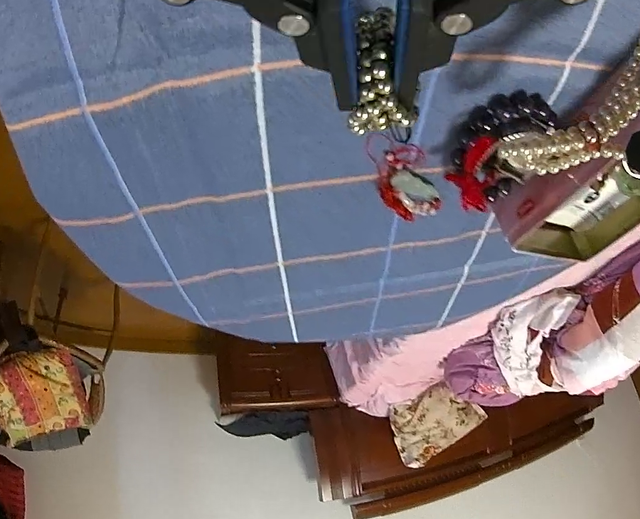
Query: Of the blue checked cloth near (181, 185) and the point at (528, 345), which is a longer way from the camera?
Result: point at (528, 345)
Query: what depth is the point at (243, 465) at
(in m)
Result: 1.750
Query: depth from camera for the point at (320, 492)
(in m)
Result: 1.616
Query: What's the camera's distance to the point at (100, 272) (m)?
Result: 1.377
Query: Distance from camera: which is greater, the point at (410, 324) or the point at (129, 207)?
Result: point at (410, 324)
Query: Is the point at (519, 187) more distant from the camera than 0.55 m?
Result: no
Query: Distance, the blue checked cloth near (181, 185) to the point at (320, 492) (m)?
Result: 1.822
